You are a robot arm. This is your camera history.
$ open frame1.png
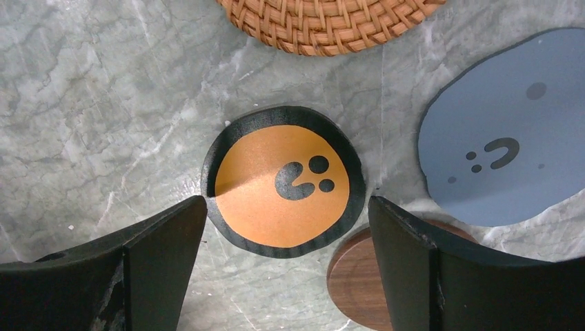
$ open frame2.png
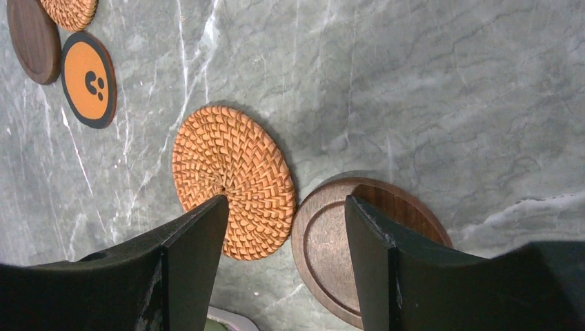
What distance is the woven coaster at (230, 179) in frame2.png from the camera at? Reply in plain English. The woven coaster at (230, 179) in frame2.png sits 19.7 centimeters from the camera.
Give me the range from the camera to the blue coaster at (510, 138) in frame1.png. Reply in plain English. Measured from the camera, the blue coaster at (510, 138) in frame1.png is 12.8 centimeters away.
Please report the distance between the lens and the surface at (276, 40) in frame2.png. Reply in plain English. From the look of it, the surface at (276, 40) in frame2.png is 15.9 centimeters from the camera.
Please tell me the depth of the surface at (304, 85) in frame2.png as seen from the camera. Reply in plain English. From the look of it, the surface at (304, 85) in frame2.png is 15.7 centimeters from the camera.
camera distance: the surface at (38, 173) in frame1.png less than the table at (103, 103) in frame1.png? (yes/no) No
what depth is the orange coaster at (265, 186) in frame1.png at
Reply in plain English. The distance between the lens and the orange coaster at (265, 186) in frame1.png is 15.2 centimeters.
